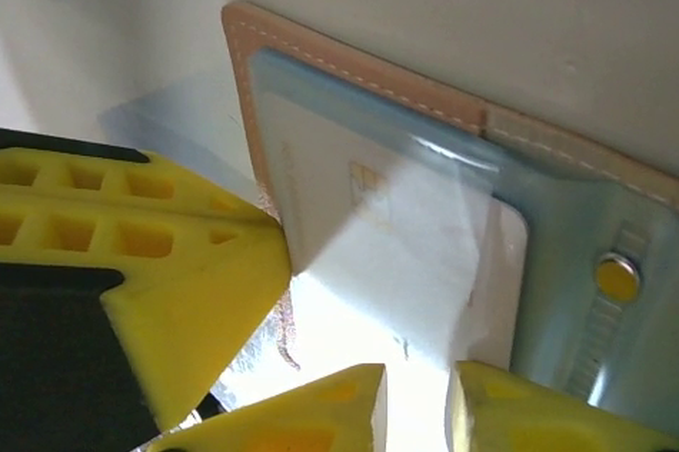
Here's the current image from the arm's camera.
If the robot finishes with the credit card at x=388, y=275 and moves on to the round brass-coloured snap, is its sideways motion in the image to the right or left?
Right
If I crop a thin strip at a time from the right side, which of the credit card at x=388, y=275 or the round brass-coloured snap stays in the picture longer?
The credit card
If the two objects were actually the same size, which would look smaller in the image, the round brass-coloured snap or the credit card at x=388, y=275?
The credit card
